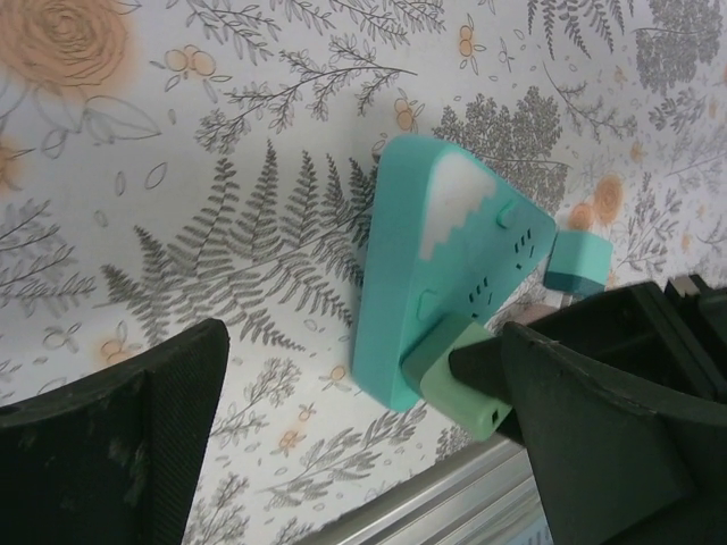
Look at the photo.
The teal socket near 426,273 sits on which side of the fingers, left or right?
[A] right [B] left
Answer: [A] right
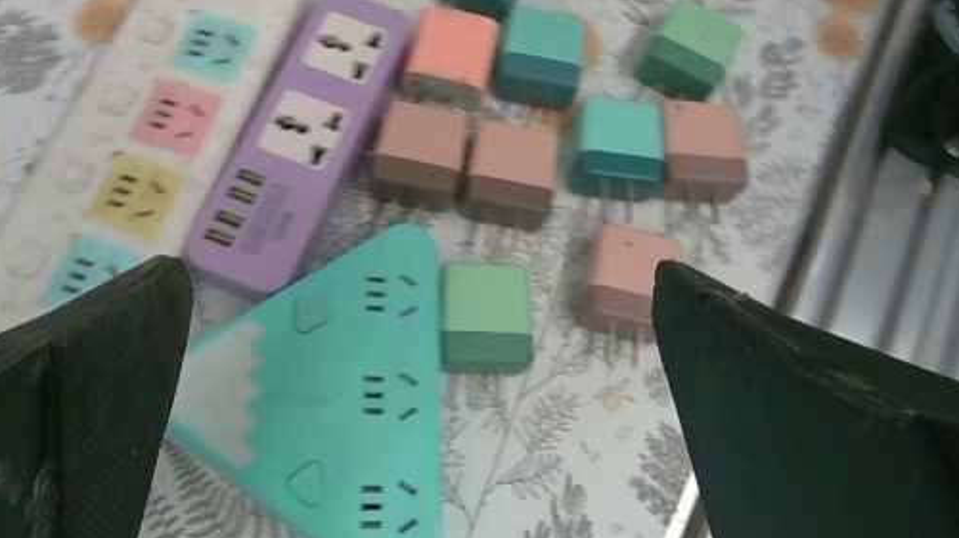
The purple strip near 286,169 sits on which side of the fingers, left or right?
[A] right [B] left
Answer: [B] left
